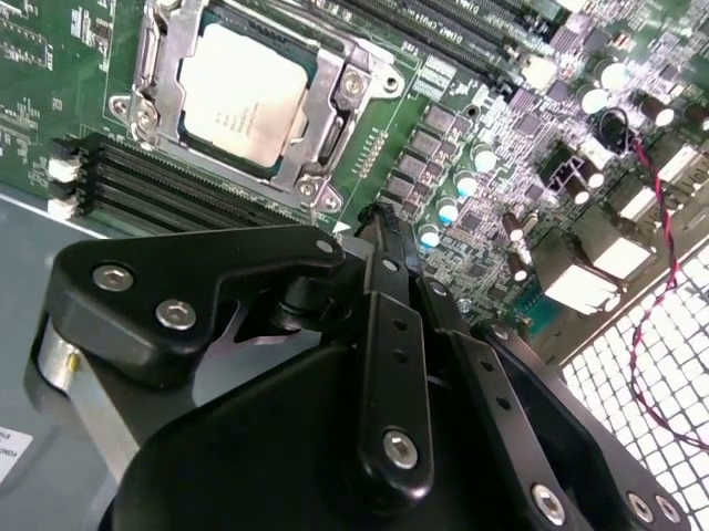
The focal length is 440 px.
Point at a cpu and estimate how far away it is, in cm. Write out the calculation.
Position in the image: (240, 96)
Edge pixels: (182, 69), (291, 119)
Size in the image = √((291 - 182)² + (119 - 69)²) = 120 px
Actual size ≈ 4.3 cm
Depth = focal length · actual size / size in the image = 440 · 4.3 / 120 = 15.8 cm
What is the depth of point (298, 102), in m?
0.16
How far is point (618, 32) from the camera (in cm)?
14.7
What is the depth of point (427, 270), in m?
0.21
